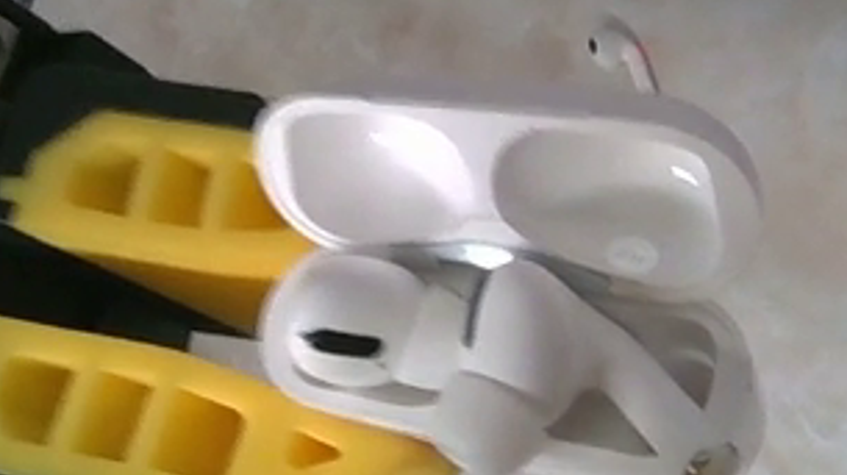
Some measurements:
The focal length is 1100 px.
need width of the lid at x=634, y=190
Give it in metres.
Answer:
About 0.018m
The lid at x=634, y=190 — how long is it in metres?
Answer:
About 0.058m
Please report the distance between the lens and the lid at x=634, y=190. Give it in metres.
Answer:
About 0.114m
